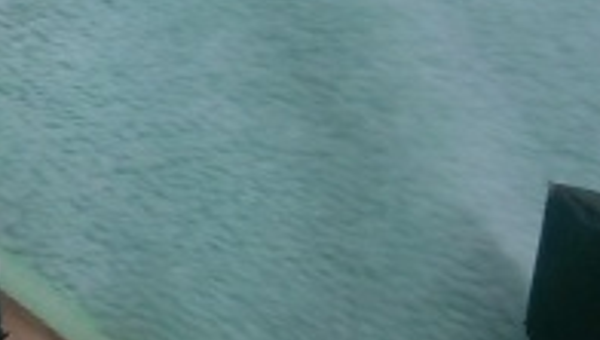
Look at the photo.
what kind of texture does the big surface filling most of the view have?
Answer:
it looks rippled and a bit fuzzy, with lots of short streaks all over.
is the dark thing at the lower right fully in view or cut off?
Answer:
cut off by the frame edge
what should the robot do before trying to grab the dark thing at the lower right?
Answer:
move the camera to see all of it
Estimate the camera's range to the point at (414,90). Round it. Use a full sentence.
Answer:
The point at (414,90) has a depth from the camera of 14 centimeters.
